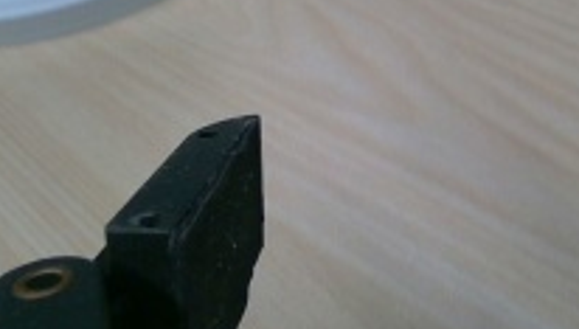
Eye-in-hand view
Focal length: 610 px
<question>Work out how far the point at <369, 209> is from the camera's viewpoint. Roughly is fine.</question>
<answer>0.17 m</answer>
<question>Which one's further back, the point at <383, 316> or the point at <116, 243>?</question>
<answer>The point at <383, 316></answer>
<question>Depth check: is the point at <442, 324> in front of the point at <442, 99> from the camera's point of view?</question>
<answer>Yep</answer>
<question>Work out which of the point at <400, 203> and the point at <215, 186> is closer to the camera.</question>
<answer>The point at <215, 186></answer>
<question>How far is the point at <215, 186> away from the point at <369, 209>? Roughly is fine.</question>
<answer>0.10 m</answer>
